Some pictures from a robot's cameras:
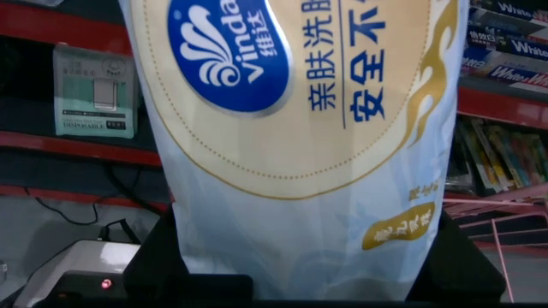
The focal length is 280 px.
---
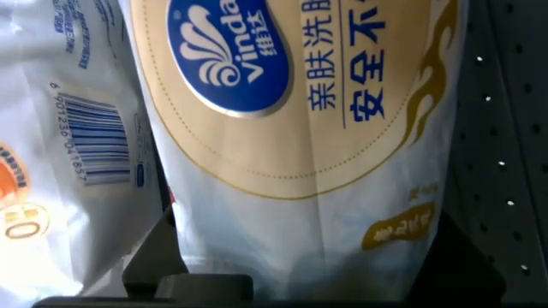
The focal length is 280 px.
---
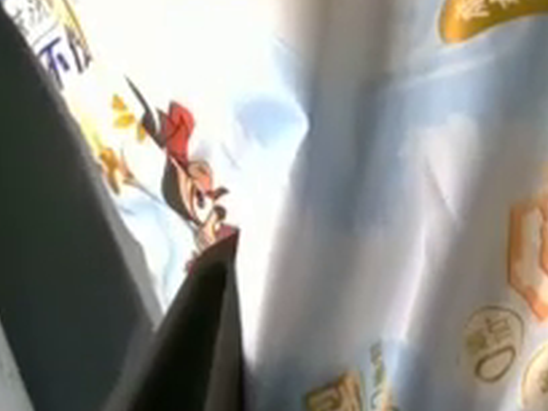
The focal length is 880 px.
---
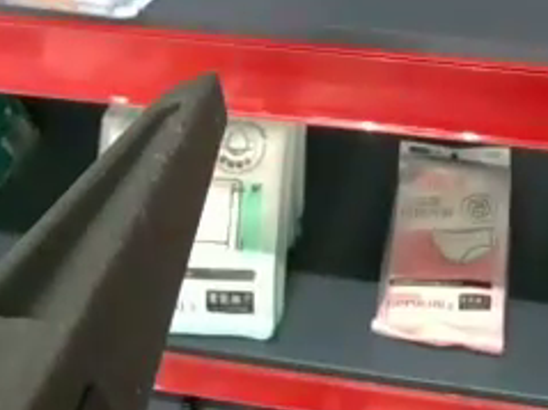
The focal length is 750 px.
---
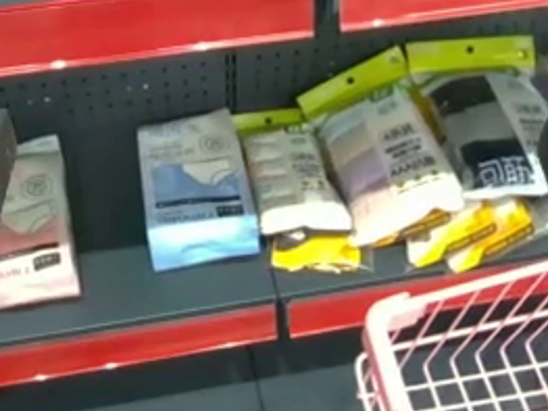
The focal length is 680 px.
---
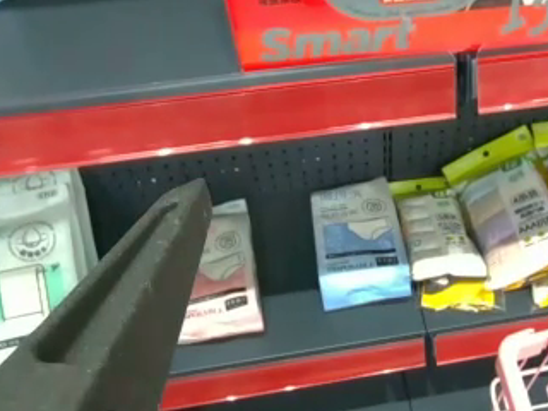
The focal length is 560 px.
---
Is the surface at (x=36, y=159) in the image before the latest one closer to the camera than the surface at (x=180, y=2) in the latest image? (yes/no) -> No.
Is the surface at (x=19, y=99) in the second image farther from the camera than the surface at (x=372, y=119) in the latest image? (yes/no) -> No.
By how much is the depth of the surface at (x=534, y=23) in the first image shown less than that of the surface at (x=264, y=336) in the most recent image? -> 338 millimetres.
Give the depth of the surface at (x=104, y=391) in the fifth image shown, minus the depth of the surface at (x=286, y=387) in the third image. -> 954 millimetres.
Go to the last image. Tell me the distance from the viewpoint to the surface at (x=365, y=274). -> 713 millimetres.
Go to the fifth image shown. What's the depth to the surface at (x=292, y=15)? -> 396 millimetres.
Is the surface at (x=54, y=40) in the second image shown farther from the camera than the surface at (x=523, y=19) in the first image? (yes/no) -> No.
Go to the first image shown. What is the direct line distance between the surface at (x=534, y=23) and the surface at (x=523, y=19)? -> 19 millimetres.
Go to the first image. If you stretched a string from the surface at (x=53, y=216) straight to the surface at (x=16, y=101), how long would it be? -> 551 millimetres.
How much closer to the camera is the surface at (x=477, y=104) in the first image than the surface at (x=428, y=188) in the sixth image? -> 404 millimetres.
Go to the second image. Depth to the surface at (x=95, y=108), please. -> 95 millimetres.
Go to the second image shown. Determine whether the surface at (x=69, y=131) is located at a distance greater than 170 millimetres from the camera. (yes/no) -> No.
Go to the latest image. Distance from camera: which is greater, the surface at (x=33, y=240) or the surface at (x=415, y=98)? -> The surface at (x=33, y=240).
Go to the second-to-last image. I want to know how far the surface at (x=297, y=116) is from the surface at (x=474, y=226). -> 257 millimetres.
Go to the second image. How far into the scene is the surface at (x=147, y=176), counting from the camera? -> 120 millimetres.
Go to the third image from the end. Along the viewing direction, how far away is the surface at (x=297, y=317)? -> 728 millimetres.
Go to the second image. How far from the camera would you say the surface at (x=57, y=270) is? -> 74 millimetres.
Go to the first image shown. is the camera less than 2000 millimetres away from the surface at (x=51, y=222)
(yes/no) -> Yes.
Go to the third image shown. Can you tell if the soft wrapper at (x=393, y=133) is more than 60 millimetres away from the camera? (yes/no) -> Yes.
